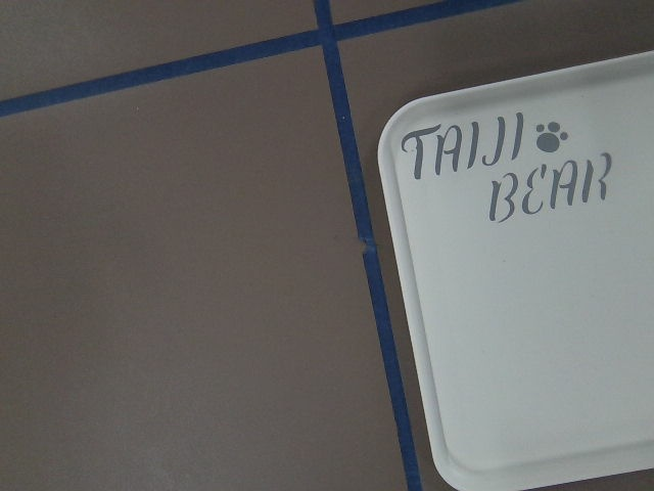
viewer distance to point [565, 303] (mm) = 313
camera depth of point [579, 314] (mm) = 314
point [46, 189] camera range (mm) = 320
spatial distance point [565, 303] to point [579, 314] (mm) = 12
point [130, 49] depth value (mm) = 306
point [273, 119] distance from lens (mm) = 308
